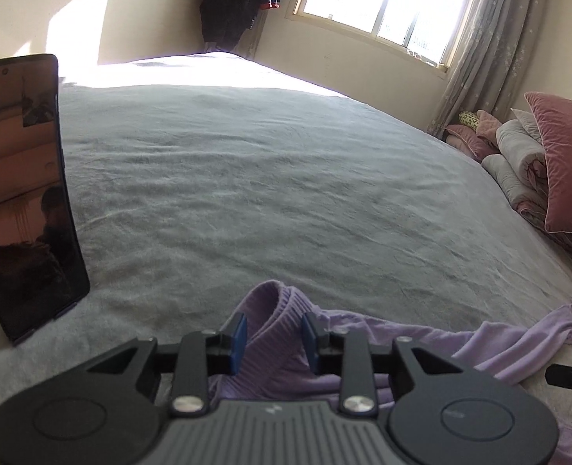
Q1. What's the as-the-crow-flies distance from the surface at (494,171) to the surface at (385,255) (mm)?
A1. Around 1264 millimeters.

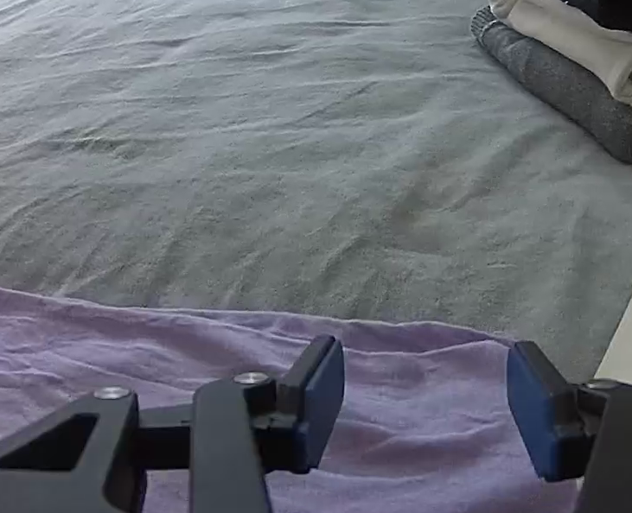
Q2. What's the as-the-crow-flies distance from the surface at (515,499) to the surface at (499,84) (mm)?
A2. Around 303 millimeters.

